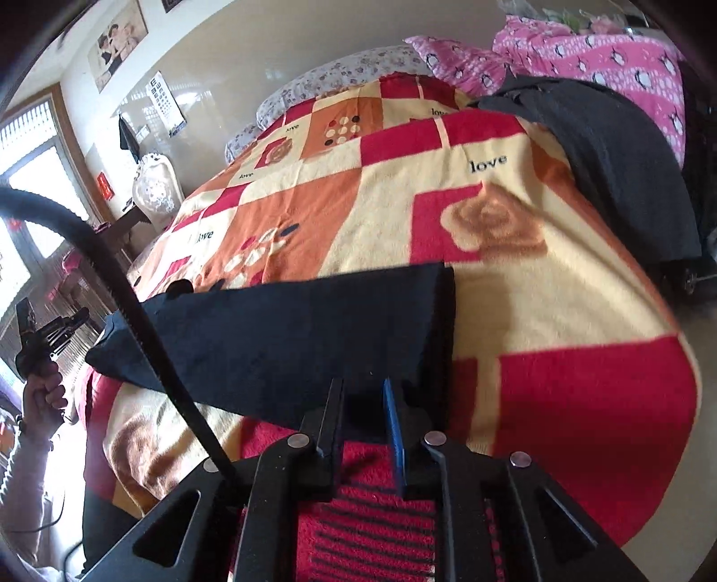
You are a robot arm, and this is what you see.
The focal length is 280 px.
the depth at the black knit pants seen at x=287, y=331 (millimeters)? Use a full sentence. The z-distance from the camera to the black knit pants seen at x=287, y=331 is 170 mm.
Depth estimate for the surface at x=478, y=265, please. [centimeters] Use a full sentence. Looking through the camera, the surface at x=478, y=265 is about 17.4 cm away.
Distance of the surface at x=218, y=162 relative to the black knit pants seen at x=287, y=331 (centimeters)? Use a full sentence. The surface at x=218, y=162 lies at a distance from the black knit pants seen at x=287, y=331 of about 178.2 cm.
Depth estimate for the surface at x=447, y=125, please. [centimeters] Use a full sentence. Relative to the camera, the surface at x=447, y=125 sits at a depth of 32.8 cm.
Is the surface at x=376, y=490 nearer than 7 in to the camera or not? Yes
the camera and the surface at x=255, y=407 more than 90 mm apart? Yes
